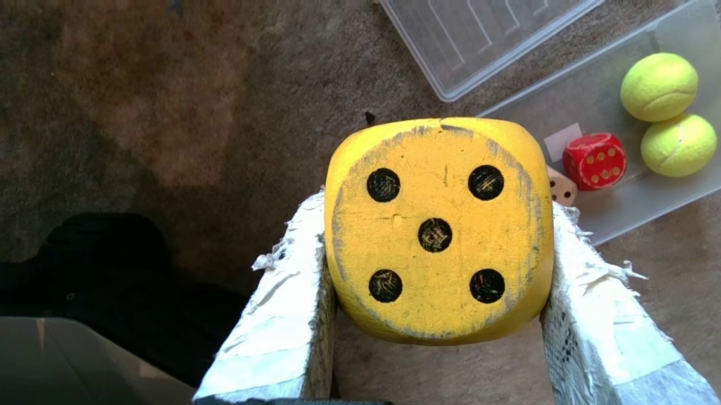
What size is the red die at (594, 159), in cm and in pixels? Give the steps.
True size: about 5.9 cm
Edge pixels: (588, 134), (601, 188)
Size in pixels = sqrt((601 - 588)^2 + (188 - 134)^2) = 56 px
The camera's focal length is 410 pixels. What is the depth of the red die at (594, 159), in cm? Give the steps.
Distance from the camera = focal length * true size / size in pixels = 410 * 5.9 / 56 = 43.2 cm
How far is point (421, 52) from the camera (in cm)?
43.0
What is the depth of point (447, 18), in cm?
42.0
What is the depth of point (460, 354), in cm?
55.9
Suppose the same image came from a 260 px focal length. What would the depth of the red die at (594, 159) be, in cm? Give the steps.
Distance from the camera = focal length * true size / size in pixels = 260 * 5.9 / 56 = 27.4 cm
